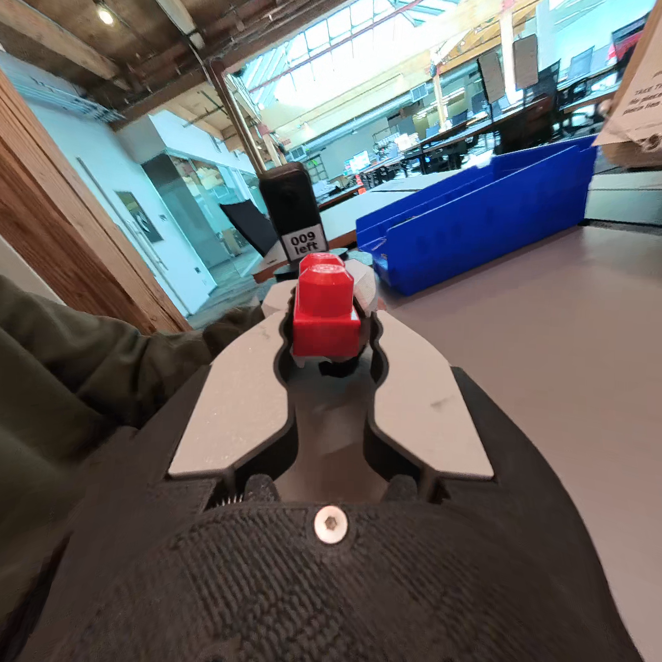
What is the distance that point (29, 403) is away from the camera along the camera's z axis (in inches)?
10.33

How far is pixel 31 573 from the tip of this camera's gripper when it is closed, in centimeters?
28.2

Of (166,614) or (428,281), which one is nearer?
(166,614)

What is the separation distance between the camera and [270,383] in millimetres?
85

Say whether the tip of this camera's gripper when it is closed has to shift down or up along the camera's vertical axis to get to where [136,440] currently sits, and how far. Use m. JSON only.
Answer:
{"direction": "down", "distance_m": 0.035}

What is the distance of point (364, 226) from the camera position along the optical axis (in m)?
0.544

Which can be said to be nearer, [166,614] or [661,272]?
[166,614]

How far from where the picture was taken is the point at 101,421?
31.9cm

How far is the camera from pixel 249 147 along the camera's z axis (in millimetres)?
4688

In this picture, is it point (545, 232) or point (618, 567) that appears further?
point (545, 232)

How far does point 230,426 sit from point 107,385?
0.354 metres

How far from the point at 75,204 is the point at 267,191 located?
2.684 ft

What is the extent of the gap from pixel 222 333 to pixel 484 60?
9.973 ft

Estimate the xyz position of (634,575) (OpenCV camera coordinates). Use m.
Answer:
(0.124, 0.100, 0.114)

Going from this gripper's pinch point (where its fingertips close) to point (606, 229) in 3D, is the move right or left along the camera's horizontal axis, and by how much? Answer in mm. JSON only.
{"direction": "right", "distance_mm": 342}

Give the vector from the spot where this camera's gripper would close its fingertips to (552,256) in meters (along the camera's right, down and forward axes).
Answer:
(0.275, -0.085, 0.200)

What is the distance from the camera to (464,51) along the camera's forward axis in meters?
4.889

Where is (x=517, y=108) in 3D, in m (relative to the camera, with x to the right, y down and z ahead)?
(1.825, -2.184, 2.725)

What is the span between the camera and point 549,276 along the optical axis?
1.024 feet

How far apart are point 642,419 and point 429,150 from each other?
4140mm

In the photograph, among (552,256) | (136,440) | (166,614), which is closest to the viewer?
(166,614)

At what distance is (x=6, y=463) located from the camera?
22.7 centimetres

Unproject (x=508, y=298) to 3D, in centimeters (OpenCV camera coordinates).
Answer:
(19.6, -3.6, 30.6)

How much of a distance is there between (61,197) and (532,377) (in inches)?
40.54

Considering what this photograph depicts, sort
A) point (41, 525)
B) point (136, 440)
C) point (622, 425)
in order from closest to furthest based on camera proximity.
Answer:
point (136, 440) → point (622, 425) → point (41, 525)

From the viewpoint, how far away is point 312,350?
0.429 ft

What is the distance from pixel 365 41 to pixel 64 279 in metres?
6.652
